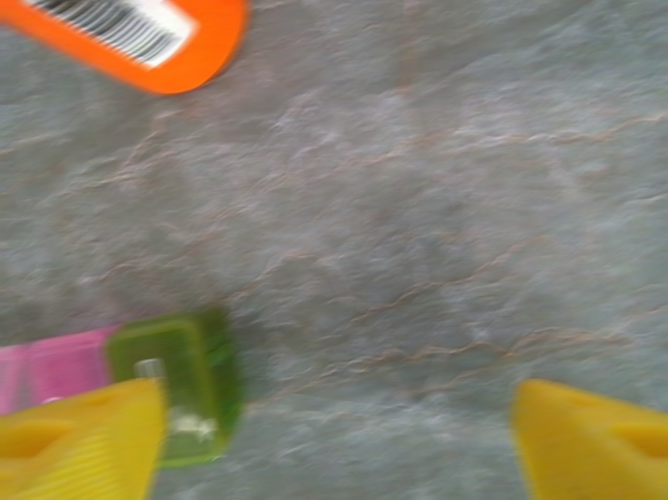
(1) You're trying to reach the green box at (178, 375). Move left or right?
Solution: left
